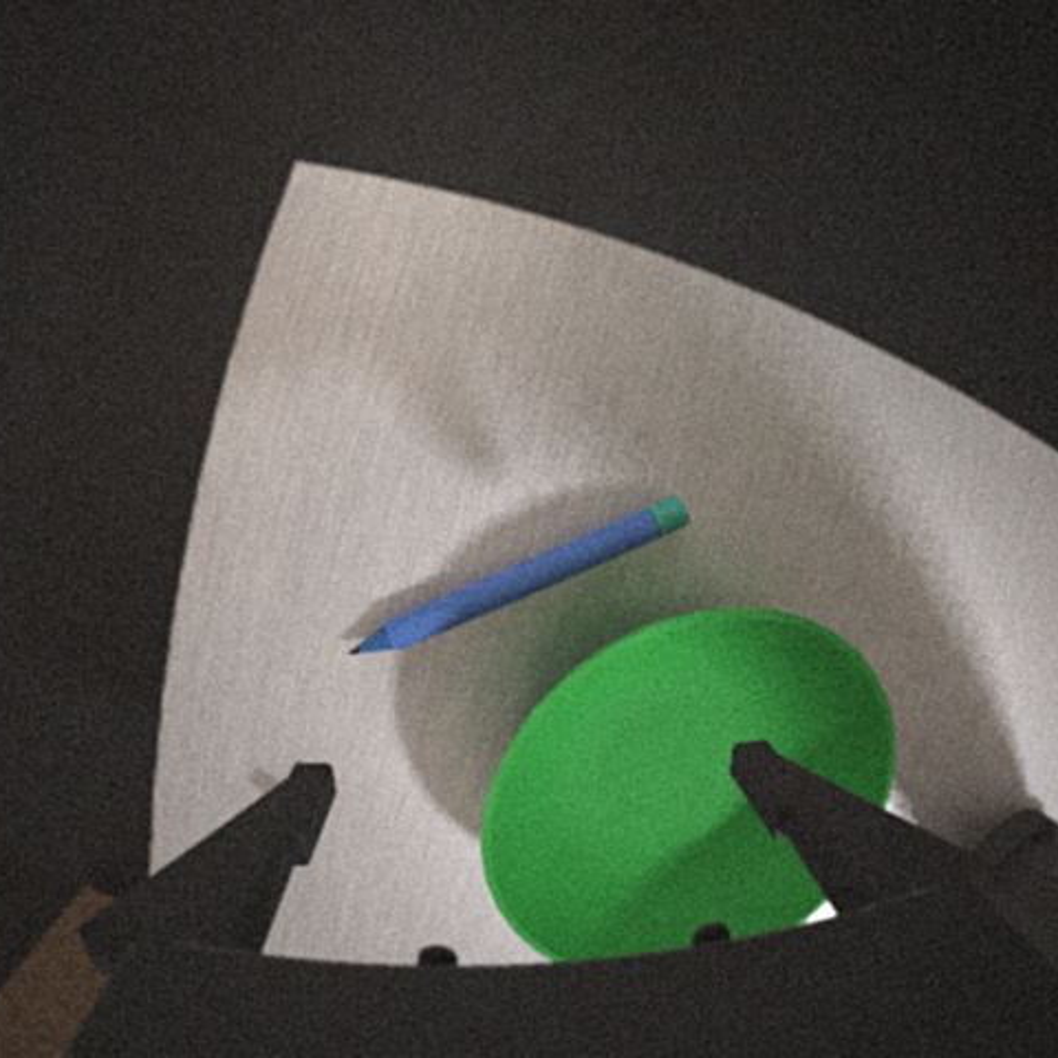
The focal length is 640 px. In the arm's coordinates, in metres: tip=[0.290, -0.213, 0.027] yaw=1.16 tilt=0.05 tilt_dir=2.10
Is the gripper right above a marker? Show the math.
Marker: at (527, 578)
Spot straight below the gripper: (509, 653)
Gap right in the picture ≈ 0.006 m
Gap up in the picture ≈ 0.030 m
Picture right, in the arm's axes = (cos(yaw), sin(yaw)) = (cos(1.16), sin(1.16)) = (0.399, 0.917)
Picture up, in the arm's axes = (-sin(yaw), cos(yaw)) = (-0.917, 0.399)
Move = gap right × picture right + gap up × picture up = 0.006 × (0.399, 0.917) + 0.030 × (-0.917, 0.399) = (-0.025, 0.017) m
New position = tip + move = (0.290, -0.213) + (-0.025, 0.017) = (0.265, -0.196) m
Distance to move = √((-0.025)² + 0.017²) = 0.030 m
Lined up (within 0.02 m)? 0.030 ≥ 0.02, so no
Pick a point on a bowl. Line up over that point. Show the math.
Bowl: at (657, 790)
Spot straight below the gripper: (509, 653)
Gap right in the picture ≈ 0.056 m
Gap up in the picture ≈ -0.059 m
Picture right, in the arm's axes = (cos(yaw), sin(yaw)) = (cos(1.16), sin(1.16)) = (0.399, 0.917)
Picture up, in the arm's axes = (-sin(yaw), cos(yaw)) = (-0.917, 0.399)
Move = gap right × picture right + gap up × picture up = 0.056 × (0.399, 0.917) + (-0.059) × (-0.917, 0.399) = (0.076, 0.028) m
New position = tip + move = (0.290, -0.213) + (0.076, 0.028) = (0.366, -0.185) m
Distance to move = √(0.076² + 0.028²) = 0.081 m
Lined up to begin with (within 0.02 m)? 0.081 ≥ 0.02, so no
